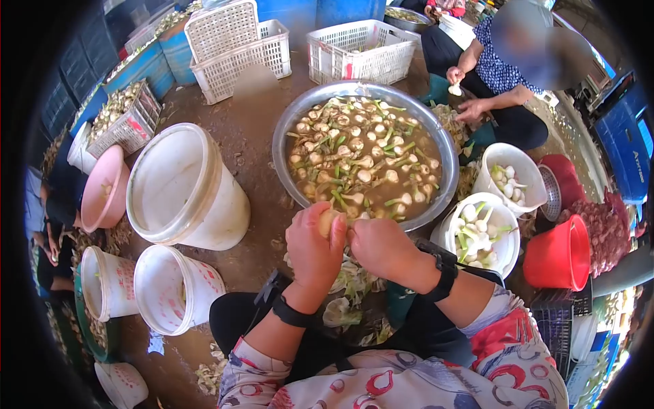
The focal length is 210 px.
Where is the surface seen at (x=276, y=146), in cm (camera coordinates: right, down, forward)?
(-22.3, -19.8, 64.3)

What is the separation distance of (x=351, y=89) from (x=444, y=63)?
46.8 centimetres

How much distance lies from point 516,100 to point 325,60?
3.012ft

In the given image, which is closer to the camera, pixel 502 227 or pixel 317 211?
pixel 317 211

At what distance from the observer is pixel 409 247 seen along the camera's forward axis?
0.817 ft

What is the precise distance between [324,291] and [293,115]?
0.67 m

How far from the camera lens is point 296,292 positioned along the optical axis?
255mm

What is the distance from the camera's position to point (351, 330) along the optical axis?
61.6cm

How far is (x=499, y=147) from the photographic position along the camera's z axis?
0.61 metres

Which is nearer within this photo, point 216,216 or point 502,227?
point 216,216

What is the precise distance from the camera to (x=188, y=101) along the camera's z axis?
36.98 inches

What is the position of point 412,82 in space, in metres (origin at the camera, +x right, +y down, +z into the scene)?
(0.416, -0.763, 1.072)

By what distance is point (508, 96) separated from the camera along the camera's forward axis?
0.63 meters

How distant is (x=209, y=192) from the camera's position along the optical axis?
0.39 meters

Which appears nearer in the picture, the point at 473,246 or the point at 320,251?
the point at 320,251

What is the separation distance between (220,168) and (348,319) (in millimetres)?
580

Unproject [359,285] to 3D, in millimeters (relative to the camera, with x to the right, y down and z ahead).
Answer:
(48, 258, 658)

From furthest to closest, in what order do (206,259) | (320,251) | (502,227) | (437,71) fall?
(437,71) → (206,259) → (502,227) → (320,251)

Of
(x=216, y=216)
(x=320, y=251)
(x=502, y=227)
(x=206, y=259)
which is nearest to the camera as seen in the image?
(x=320, y=251)

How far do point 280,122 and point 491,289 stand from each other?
0.75 meters

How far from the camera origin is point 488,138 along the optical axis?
2.539 feet

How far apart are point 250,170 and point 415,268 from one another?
74.8cm

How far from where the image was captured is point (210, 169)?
37.8cm
